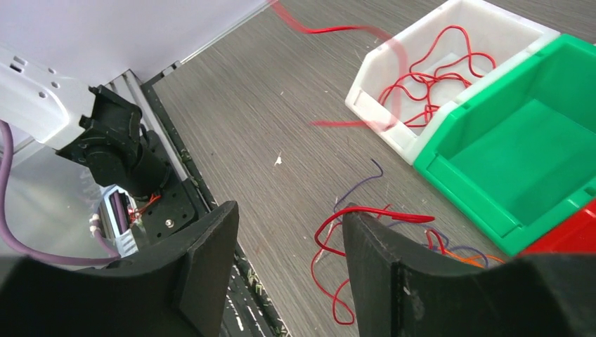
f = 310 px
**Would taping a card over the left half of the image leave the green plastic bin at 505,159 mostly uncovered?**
yes

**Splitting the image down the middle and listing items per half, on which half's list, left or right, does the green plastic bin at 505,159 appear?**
right

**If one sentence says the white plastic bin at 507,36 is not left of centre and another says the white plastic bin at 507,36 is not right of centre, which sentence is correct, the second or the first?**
the first

